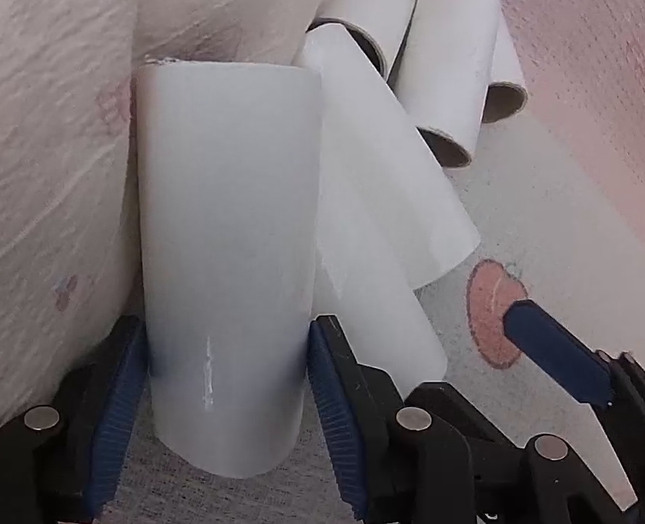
nearer the camera, the surface at (x=91, y=402) or the surface at (x=273, y=325) = surface at (x=91, y=402)
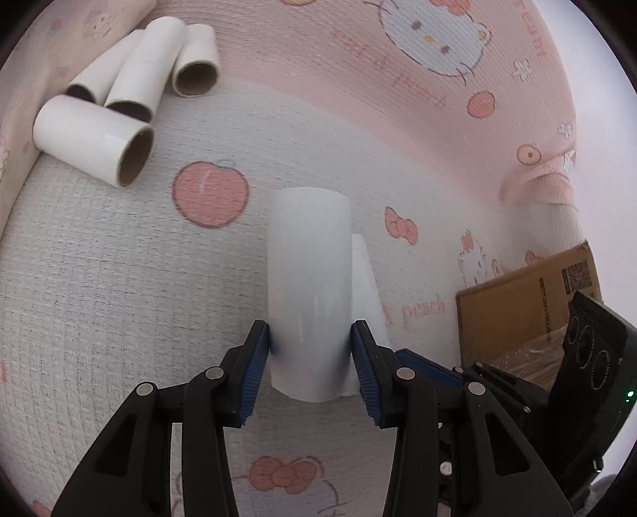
nearer the camera, the surface at (x=427, y=236) or the surface at (x=124, y=389) = surface at (x=124, y=389)
